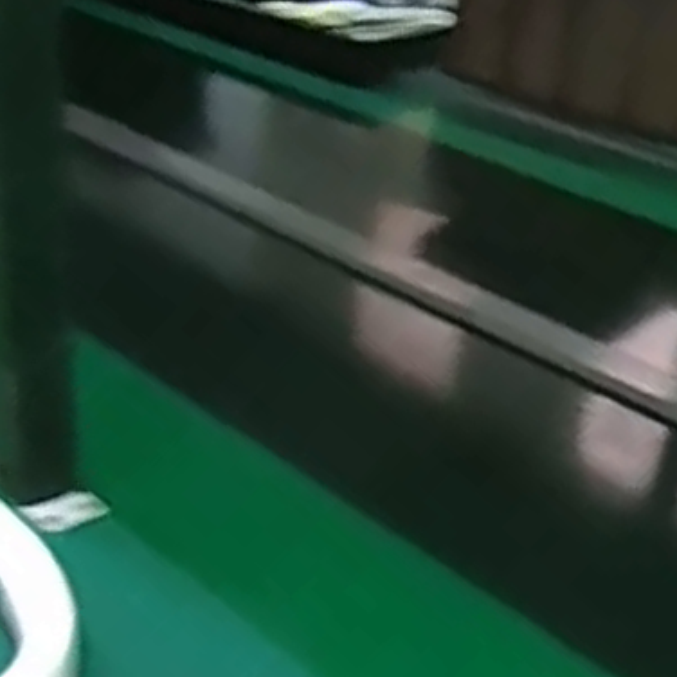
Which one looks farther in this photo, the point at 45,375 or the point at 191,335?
the point at 191,335

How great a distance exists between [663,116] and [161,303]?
44.08 inches

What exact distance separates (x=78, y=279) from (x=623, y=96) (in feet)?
3.456

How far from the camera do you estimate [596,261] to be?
63.50 inches

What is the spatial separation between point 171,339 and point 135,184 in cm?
44.0

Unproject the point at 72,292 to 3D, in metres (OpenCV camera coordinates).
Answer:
(-0.473, -0.083, 2.205)

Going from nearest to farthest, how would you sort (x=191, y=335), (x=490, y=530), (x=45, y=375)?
1. (x=45, y=375)
2. (x=191, y=335)
3. (x=490, y=530)

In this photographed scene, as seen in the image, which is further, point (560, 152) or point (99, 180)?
point (99, 180)

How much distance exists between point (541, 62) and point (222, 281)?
0.958 meters

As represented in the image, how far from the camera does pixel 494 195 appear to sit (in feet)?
5.456

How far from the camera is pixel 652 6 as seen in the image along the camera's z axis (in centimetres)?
147.3

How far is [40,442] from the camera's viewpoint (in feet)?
2.532

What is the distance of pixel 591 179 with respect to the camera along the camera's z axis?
5.241 feet

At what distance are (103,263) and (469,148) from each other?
2.643 feet

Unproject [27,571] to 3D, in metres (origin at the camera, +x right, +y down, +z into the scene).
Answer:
(-0.164, 0.123, 0.643)

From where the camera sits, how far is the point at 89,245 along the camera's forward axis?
2.149 m

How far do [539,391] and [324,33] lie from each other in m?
1.339

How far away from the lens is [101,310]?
2.336 meters

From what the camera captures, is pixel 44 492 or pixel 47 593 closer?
pixel 47 593

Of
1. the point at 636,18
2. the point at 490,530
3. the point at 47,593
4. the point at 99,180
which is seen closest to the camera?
the point at 47,593

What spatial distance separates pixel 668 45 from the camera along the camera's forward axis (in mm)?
1470

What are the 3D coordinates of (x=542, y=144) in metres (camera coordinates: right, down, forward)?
(0.246, -0.234, 1.594)

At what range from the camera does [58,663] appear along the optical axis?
1.973ft
